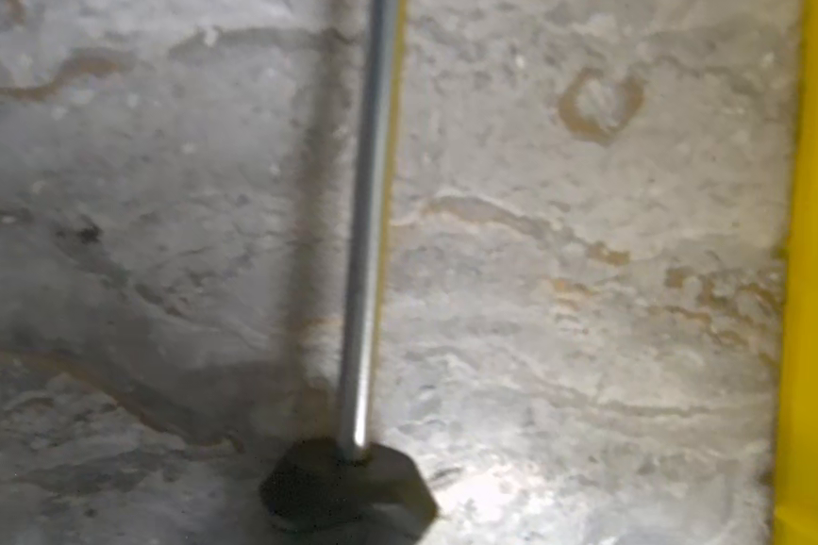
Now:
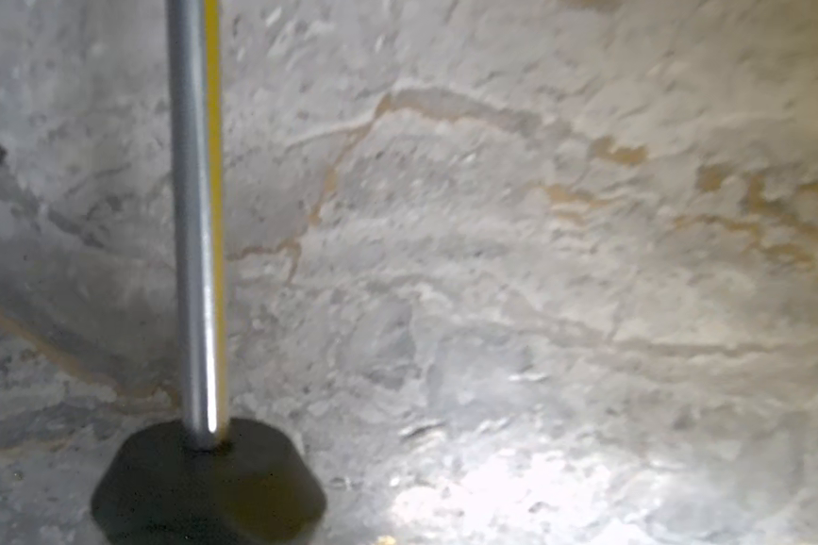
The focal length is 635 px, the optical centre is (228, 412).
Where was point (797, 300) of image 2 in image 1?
[734, 373]
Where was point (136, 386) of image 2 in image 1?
[203, 436]
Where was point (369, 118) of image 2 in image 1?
[415, 218]
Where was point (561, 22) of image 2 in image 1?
[570, 151]
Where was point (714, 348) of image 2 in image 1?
[672, 410]
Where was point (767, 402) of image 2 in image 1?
[708, 452]
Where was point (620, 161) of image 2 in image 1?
[609, 262]
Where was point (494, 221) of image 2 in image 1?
[510, 305]
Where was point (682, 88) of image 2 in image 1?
[658, 208]
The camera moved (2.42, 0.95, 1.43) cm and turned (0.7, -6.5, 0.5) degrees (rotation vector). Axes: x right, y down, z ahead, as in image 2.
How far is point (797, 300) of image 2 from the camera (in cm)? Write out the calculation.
Match in image 1: (734, 373)
Lens distortion: small
Corrected for the turn = (734, 373) rotated by (-0.7, 6.5, -0.5) degrees = (863, 372)
Shift in y = 372 - 300 = 72 px
Pixels from centre = 372 - 412 = -40 px
Depth = (focal length * move down - pixels from centre * move ahead) / shift = (635 * 0.95 - (-40) * 1.43) / 72 = (603.25 - (-57.2)) / 72 = 660.45 / 72 = 9.2 cm
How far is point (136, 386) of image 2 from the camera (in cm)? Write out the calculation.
Match in image 1: (203, 436)
Lens distortion: small
Corrected for the turn = (203, 436) rotated by (-0.7, 6.5, -0.5) degrees = (275, 444)
Shift in x = 275 - 136 = 139 px
Pixels from centre = 275 - 228 = 47 px
Depth = (focal length * move right - pixels from centre * move ahead) / shift = (635 * 2.42 - 47 * 1.43) / 139 = (1536.7 - 67.21) / 139 = 1469.49 / 139 = 10.6 cm
